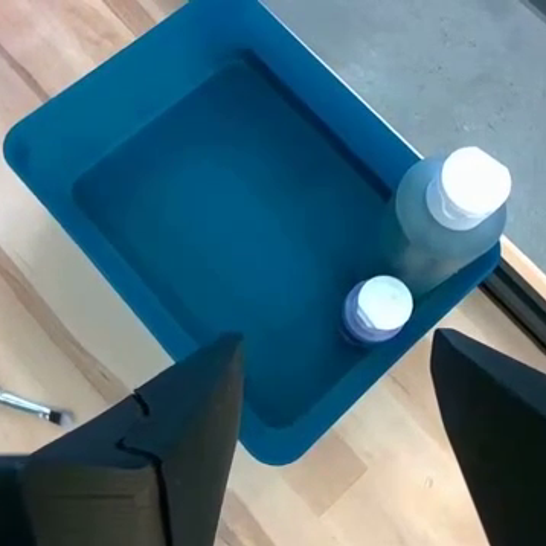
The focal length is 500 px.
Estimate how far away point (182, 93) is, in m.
0.37
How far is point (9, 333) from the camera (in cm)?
33.0
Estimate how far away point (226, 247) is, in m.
0.35
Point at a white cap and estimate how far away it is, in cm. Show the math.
Position in the image: (377, 310)
Edges: (357, 303), (412, 303)
Size in pixels = 412 - 357 = 55 px
Physical size ~ 2.7 cm
Depth = focal length * physical size / size in pixels = 500 * 2.7 / 55 = 24.5 cm
